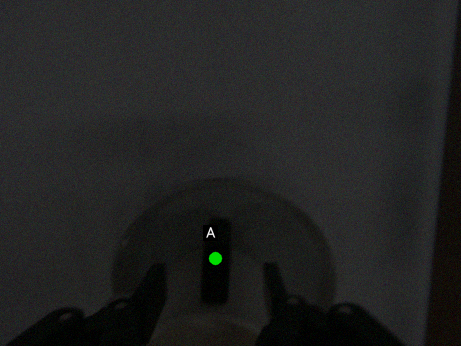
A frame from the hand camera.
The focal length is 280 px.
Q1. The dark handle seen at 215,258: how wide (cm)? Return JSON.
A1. {"result_cm": 1.6}

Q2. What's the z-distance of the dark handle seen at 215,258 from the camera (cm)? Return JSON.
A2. {"result_cm": 16.2}

